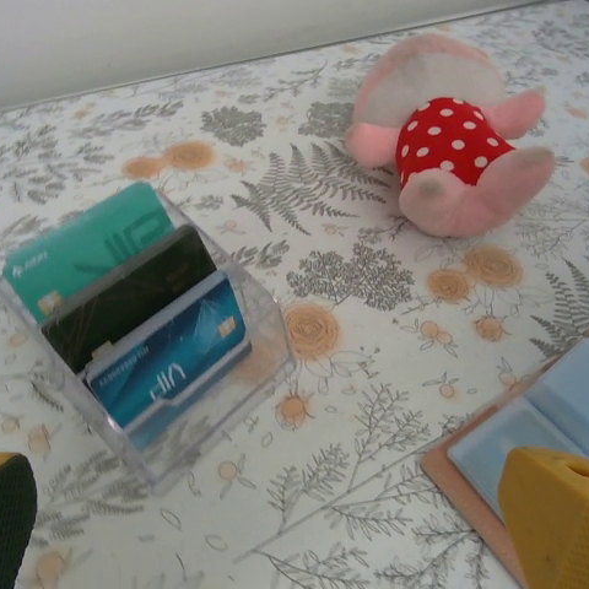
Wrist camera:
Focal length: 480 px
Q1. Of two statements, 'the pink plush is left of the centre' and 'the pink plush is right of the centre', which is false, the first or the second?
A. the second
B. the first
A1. B

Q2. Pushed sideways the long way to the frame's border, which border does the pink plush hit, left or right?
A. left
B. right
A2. A

